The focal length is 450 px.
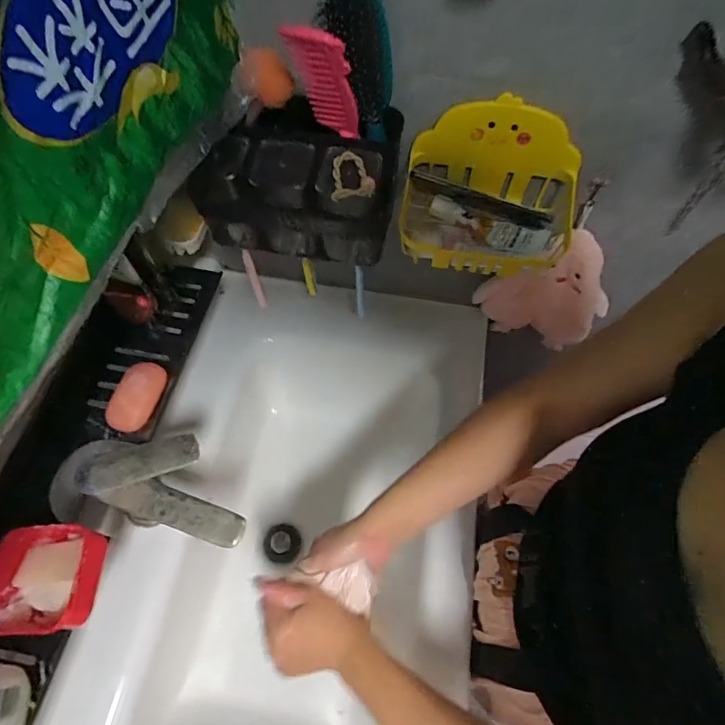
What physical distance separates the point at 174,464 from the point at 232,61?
0.378 metres

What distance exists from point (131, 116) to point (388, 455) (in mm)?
617

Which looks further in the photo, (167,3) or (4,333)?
(167,3)

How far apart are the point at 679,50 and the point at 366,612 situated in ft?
1.997

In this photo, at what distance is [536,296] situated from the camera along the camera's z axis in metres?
0.696

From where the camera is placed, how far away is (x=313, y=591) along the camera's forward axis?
0.446 metres

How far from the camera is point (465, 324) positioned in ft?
2.467

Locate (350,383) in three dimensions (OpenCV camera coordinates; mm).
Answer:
(-20, 36, 779)

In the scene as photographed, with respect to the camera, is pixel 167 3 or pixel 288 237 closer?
pixel 167 3

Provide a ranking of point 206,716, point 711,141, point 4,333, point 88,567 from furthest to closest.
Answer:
point 206,716
point 711,141
point 88,567
point 4,333

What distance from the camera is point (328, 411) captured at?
783 mm

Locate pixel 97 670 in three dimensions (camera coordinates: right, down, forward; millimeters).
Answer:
(-345, 401, 585)

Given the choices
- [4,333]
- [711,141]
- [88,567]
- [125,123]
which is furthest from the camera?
[711,141]

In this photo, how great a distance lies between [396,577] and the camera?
657 millimetres

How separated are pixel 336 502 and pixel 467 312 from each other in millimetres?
390

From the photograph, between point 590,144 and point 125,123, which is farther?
point 590,144

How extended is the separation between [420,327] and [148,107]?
52.9cm

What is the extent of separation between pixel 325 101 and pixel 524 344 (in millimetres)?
514

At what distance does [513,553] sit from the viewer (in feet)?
1.563

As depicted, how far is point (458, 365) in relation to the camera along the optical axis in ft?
2.499

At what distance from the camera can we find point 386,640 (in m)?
0.619

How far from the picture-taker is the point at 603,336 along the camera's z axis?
0.358 metres

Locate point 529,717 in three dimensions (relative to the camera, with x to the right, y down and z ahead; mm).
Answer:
(166, 352, 446)
